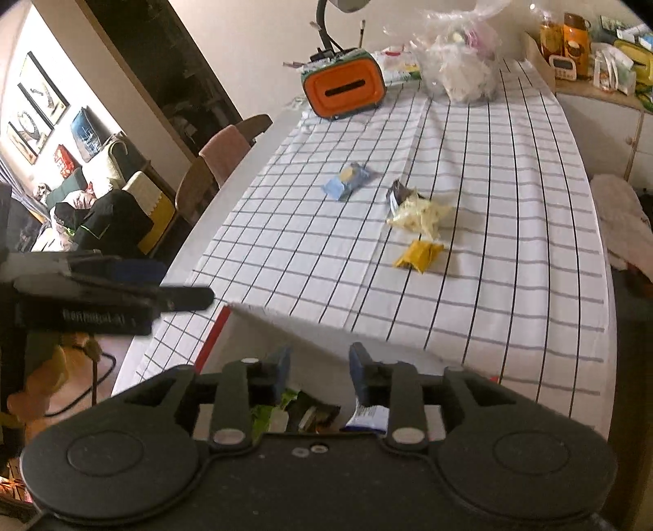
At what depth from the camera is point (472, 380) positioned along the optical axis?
0.261ft

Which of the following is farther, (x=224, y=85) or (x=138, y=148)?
(x=138, y=148)

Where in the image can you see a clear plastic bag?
(461, 65)

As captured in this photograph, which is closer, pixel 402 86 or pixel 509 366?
pixel 509 366

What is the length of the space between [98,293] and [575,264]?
476 mm

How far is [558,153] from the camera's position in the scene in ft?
1.287

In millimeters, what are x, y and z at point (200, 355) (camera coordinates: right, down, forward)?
(-131, 84, 306)

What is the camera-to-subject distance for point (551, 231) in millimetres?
332

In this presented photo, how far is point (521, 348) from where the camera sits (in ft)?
0.914

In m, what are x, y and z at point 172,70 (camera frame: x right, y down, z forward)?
(-1.615, -2.248, 2.423)

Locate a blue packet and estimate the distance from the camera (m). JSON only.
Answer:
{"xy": [347, 181], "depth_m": 0.517}

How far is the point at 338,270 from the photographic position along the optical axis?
0.435m

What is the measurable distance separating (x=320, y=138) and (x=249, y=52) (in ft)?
2.380

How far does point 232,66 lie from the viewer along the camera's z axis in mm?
1052

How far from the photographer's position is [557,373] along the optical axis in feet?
0.801

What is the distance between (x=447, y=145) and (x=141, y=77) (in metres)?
3.314

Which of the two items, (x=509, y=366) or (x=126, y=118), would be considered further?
(x=126, y=118)

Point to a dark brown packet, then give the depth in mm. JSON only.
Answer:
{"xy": [398, 194], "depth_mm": 423}

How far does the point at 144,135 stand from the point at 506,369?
2393 millimetres

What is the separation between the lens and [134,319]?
131 millimetres

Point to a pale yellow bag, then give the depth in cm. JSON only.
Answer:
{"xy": [420, 217], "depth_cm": 38.1}

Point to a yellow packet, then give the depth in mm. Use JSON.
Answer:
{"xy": [418, 254], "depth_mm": 371}
